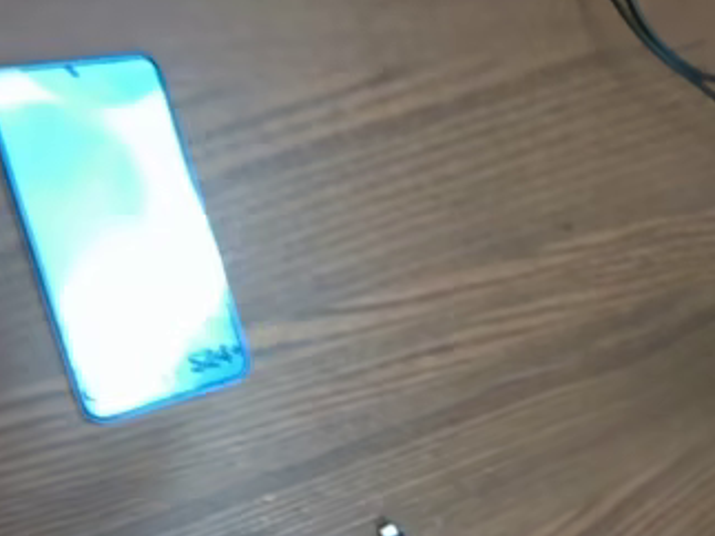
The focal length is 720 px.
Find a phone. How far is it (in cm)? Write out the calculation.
Location: (127, 260)
Edges: (66, 64), (170, 400)
Span in pixels = √((170 - 66)² + (400 - 64)²) = 352 px
True span ≈ 15.5 cm
Distance = focal length · true span / span in pixels = 720 · 15.5 / 352 = 31.7 cm
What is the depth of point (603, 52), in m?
0.480
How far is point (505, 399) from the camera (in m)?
0.425
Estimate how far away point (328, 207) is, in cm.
37.8
